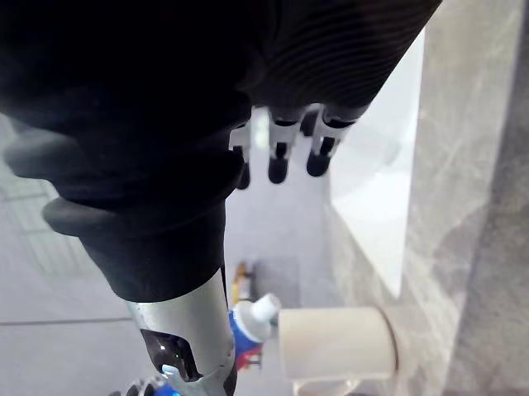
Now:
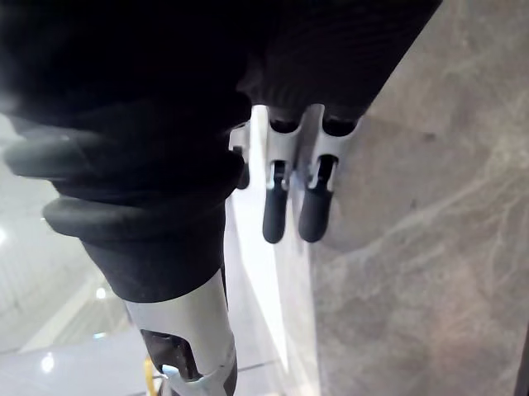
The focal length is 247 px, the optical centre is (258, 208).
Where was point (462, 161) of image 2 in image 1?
out of view
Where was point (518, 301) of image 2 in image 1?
out of view
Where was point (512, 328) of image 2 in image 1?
out of view
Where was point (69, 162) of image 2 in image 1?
on the gripper
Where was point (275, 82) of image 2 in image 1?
on the gripper
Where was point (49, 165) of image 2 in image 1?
on the gripper
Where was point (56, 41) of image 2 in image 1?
on the gripper
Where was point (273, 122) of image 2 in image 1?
on the gripper
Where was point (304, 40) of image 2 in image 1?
on the gripper
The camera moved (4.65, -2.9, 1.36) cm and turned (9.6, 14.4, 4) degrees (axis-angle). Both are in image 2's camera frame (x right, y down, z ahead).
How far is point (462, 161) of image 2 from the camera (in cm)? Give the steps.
Match in image 1: out of view, so can't triangulate
Estimated depth ≈ 14.8 cm
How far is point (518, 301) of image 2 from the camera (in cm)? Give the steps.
Match in image 1: out of view, so can't triangulate
Estimated depth ≈ 18.6 cm
